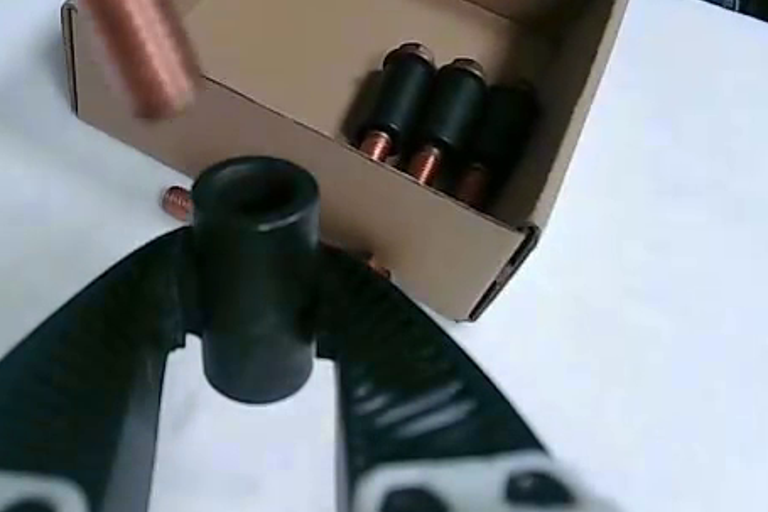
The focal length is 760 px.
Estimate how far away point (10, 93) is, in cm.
27.1
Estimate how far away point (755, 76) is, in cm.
33.9
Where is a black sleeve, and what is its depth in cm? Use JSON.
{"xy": [255, 266], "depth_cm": 11.5}
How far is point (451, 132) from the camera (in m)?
0.27
